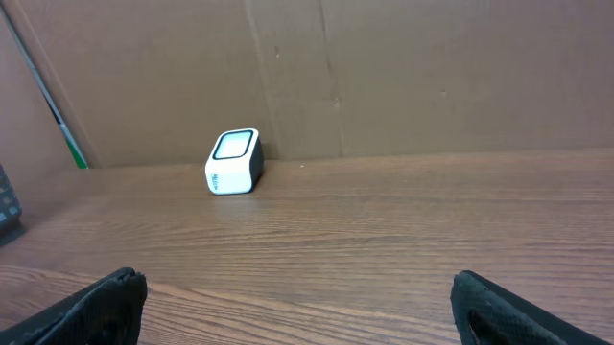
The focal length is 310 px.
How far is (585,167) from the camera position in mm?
459

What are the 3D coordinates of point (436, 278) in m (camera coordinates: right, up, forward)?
(0.139, -0.112, 0.325)

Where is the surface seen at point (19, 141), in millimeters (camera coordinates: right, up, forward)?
(-809, 85, 876)

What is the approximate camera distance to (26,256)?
517 millimetres

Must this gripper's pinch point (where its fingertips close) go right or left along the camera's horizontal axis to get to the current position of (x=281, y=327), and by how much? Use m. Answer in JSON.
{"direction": "left", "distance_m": 0.022}

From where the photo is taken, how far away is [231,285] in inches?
14.59

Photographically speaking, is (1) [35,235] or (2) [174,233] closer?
(2) [174,233]

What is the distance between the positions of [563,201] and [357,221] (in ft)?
0.871

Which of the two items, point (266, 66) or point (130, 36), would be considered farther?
point (130, 36)

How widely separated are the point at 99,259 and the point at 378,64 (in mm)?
559

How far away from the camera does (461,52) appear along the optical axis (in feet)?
1.664

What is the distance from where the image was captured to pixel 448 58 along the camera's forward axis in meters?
0.517

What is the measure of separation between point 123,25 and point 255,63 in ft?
1.085

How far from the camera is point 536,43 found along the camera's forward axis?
47.0 cm

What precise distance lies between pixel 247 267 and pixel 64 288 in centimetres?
26.0

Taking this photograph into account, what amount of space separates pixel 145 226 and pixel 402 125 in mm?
501

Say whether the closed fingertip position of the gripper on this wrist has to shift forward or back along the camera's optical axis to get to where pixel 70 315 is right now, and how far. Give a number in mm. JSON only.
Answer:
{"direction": "back", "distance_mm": 30}

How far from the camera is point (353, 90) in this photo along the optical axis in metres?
0.591

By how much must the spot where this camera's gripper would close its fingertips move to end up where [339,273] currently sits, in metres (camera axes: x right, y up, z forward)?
(0.040, -0.082, 0.261)

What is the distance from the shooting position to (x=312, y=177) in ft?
1.953

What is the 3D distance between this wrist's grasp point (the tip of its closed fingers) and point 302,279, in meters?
0.278

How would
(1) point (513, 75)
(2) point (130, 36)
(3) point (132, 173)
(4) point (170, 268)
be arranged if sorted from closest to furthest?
(4) point (170, 268)
(1) point (513, 75)
(2) point (130, 36)
(3) point (132, 173)

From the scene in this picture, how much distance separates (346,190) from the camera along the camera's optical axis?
0.529 metres

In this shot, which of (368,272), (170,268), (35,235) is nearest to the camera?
(368,272)

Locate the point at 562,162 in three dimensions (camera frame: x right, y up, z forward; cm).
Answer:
(40.6, 1.4, 48.4)

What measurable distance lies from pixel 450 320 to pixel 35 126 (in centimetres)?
114.3

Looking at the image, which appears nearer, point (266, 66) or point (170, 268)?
point (170, 268)
